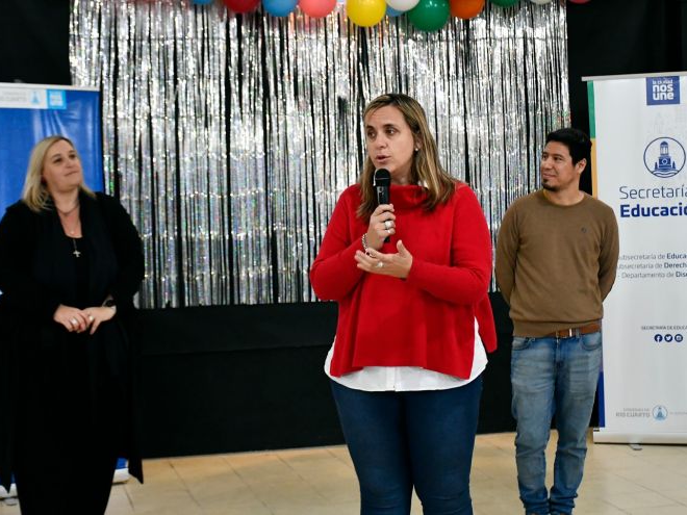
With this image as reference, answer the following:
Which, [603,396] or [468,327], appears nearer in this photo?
[468,327]

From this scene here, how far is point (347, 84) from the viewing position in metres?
5.81

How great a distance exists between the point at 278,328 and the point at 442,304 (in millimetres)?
3394

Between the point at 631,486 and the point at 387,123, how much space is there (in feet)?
9.64

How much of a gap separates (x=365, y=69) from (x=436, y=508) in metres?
3.84

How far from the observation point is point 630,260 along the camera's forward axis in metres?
5.46

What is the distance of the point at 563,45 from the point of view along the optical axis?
6.06 metres

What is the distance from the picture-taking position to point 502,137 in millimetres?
6033

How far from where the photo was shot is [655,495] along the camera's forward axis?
14.6 ft

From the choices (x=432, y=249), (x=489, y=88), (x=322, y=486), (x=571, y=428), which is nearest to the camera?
(x=432, y=249)

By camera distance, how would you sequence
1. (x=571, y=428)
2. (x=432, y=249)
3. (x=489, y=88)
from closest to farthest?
(x=432, y=249) < (x=571, y=428) < (x=489, y=88)

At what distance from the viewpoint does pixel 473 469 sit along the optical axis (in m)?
5.11

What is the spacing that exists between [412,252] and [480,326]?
36 centimetres

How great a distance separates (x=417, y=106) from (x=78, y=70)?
11.3ft

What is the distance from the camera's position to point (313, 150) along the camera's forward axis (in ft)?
18.9

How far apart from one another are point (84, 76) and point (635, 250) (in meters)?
3.27

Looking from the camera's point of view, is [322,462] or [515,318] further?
[322,462]

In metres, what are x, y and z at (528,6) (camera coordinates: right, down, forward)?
(1.16, -1.58, 6.04)

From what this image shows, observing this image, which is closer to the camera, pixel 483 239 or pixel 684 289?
pixel 483 239

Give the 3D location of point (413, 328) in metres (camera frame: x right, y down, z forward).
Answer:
(0.17, 0.17, 2.36)

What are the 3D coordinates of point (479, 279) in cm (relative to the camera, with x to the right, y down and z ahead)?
(33, 5, 236)

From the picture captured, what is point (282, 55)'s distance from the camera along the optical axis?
5.71 metres

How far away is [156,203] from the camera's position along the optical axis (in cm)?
553
